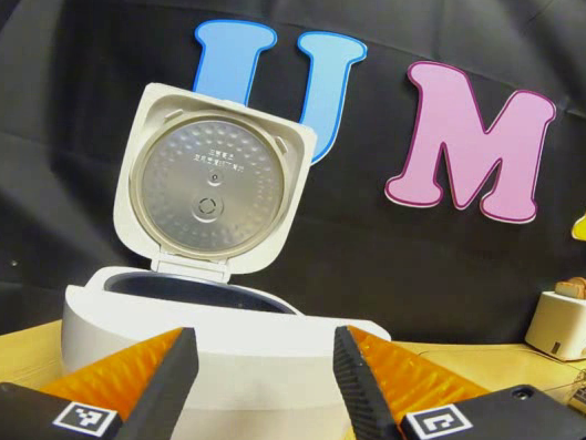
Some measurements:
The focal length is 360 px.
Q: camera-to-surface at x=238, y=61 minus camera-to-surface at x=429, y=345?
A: -4.8in
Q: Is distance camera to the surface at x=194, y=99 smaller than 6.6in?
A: No
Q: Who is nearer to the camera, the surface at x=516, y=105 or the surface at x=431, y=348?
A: The surface at x=516, y=105
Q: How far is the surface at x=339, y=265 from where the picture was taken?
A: 26.7in
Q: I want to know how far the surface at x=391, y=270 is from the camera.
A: 26.7in
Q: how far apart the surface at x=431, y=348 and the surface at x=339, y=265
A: 12.2in
